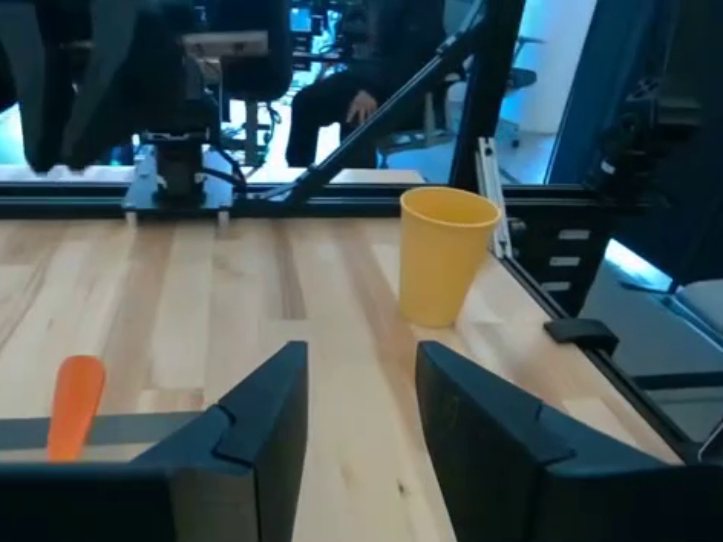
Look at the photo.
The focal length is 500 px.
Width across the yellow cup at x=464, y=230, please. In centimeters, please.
7.0 centimeters
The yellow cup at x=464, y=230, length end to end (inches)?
4.7 inches
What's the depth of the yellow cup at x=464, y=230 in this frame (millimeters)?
379 millimeters
